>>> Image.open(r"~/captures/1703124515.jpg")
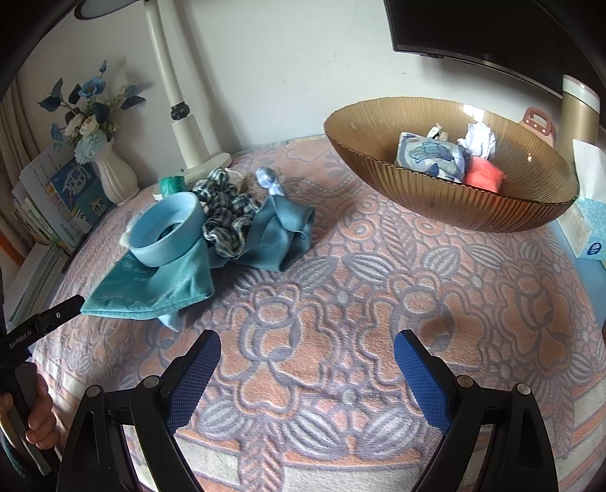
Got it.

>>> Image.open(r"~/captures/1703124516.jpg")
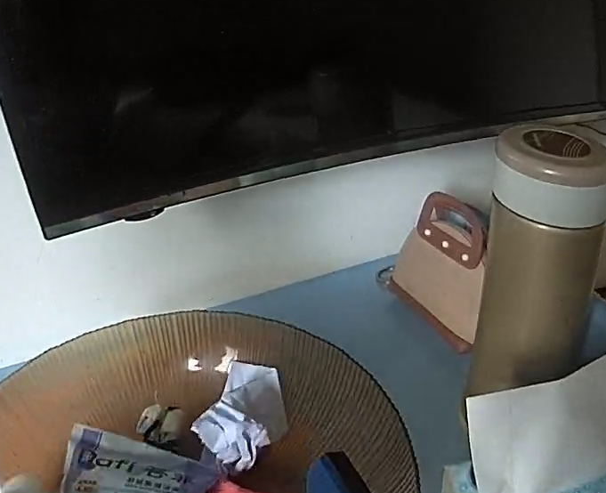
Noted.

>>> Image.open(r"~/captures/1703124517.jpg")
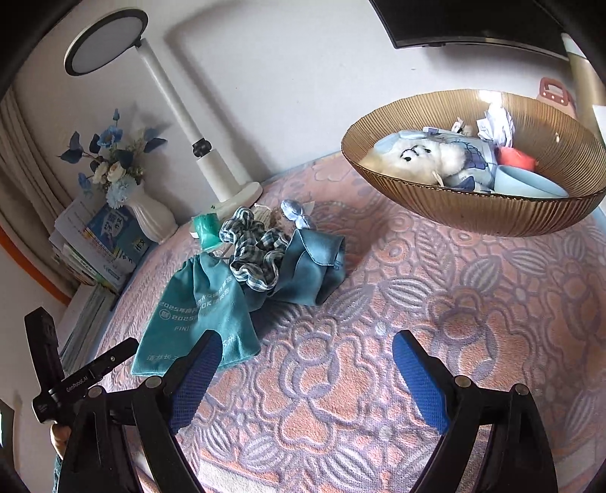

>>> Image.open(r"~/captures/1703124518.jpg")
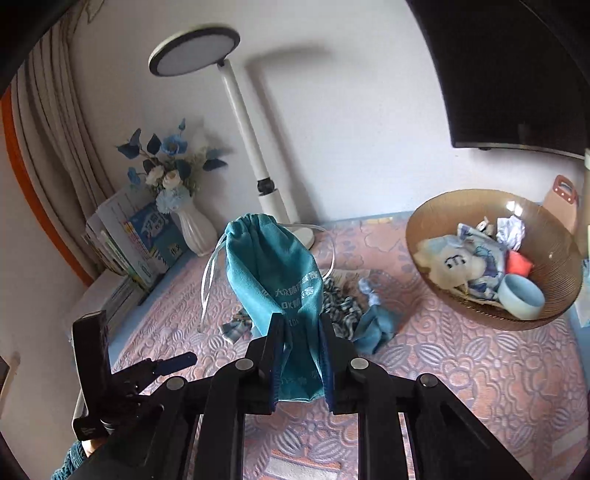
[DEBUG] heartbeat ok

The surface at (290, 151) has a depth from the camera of 449 mm.
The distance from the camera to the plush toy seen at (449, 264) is 214 mm.
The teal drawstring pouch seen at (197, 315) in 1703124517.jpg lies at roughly 164 mm from the camera.
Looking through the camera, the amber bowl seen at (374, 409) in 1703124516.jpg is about 285 mm away.
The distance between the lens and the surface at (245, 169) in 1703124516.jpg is 338 mm.
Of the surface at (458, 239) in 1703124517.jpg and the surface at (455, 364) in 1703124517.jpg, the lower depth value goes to the surface at (455, 364) in 1703124517.jpg.
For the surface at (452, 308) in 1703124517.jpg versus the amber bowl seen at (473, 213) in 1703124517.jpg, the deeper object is the surface at (452, 308) in 1703124517.jpg.
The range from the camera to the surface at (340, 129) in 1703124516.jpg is 353 mm.
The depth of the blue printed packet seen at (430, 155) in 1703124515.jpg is 171 mm.
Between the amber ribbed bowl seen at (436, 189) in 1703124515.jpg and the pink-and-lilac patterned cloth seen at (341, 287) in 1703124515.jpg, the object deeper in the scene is the pink-and-lilac patterned cloth.
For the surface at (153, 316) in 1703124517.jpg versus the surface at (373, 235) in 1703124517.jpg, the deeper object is the surface at (373, 235) in 1703124517.jpg.
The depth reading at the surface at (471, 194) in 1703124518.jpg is 288 mm.
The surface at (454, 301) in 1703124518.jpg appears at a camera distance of 173 mm.
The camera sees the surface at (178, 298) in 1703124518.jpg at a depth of 454 mm.
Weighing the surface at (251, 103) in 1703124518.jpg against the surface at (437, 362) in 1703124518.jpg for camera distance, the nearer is the surface at (437, 362) in 1703124518.jpg.
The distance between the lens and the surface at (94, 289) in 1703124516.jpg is 444 mm.
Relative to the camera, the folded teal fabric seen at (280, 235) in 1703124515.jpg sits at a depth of 170 mm.
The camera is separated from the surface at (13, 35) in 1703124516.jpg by 249 mm.
